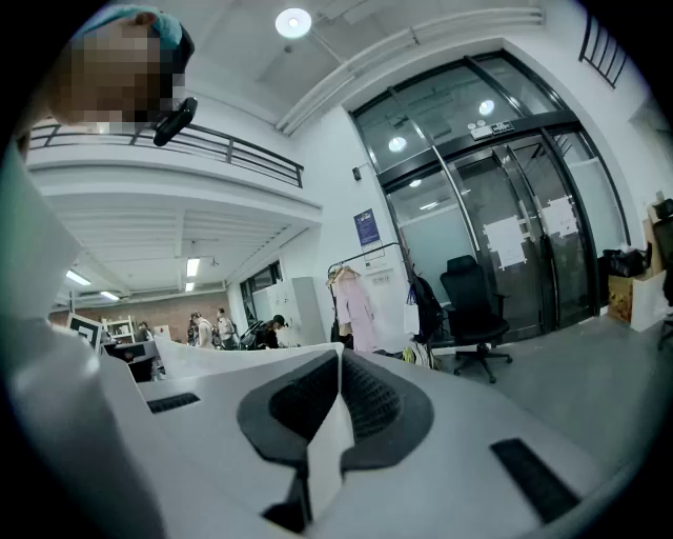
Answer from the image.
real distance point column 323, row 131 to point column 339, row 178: 4.1 feet
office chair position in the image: column 475, row 317
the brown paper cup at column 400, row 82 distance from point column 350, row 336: not in the image
